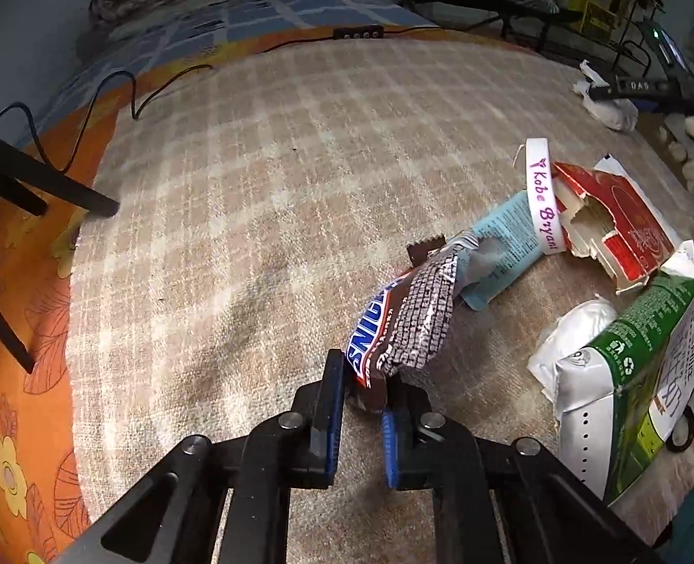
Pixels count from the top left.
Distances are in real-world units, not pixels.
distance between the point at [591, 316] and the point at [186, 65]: 470 millimeters
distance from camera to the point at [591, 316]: 98 millimeters
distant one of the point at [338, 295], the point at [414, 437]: the point at [338, 295]
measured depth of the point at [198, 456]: 64 millimeters
